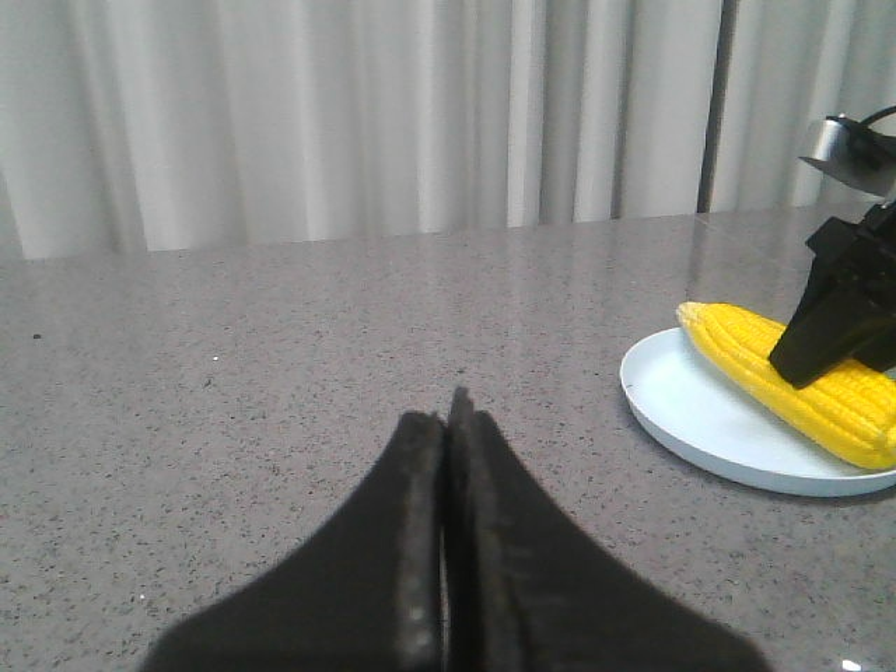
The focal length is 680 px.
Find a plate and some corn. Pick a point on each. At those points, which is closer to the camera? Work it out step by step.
Plate: pixel (692, 409), depth ≈ 44.1 cm
Corn: pixel (844, 412), depth ≈ 38.0 cm
Compare the depths: 38.0 < 44.1
Closer: corn
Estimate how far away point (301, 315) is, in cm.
60.2
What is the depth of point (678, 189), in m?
0.855
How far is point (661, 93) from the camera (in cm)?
81.1
